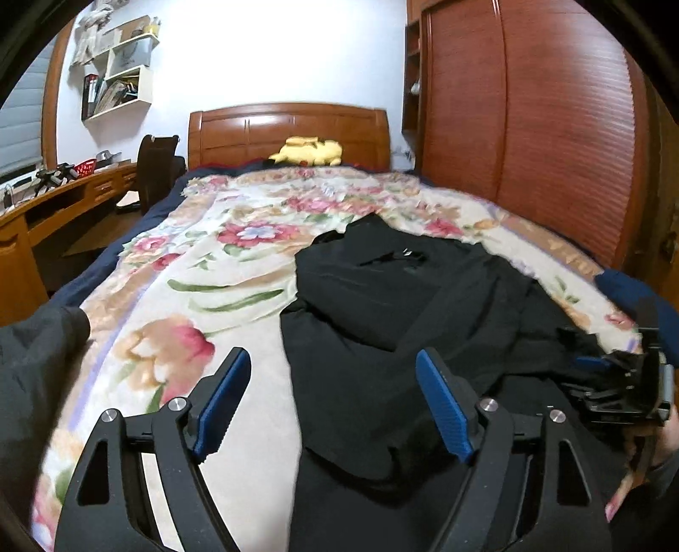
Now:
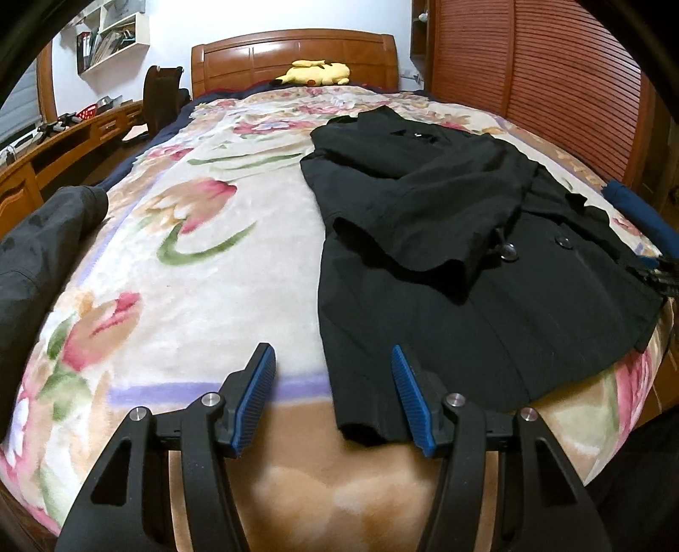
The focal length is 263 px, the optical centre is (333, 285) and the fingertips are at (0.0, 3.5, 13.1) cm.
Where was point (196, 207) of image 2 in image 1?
[175, 370]
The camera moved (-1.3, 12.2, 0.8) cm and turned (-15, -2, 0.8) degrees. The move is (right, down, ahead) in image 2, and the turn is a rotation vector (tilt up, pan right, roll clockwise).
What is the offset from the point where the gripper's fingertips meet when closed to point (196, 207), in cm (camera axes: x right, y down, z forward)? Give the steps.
Match in image 1: (175, 370)
Lens distortion: too large to triangulate
Depth by eye: about 26.9 cm
Right of the camera: about -16.1 cm
Down from the camera: about -9.2 cm
From the fingertips = (right, down, depth) - fingertips = (-16.1, -9.2, 26.9) - (0.0, 3.5, 13.1) = (-16.1, -12.7, 13.8) cm
Would closing now pinch that exact spot? no
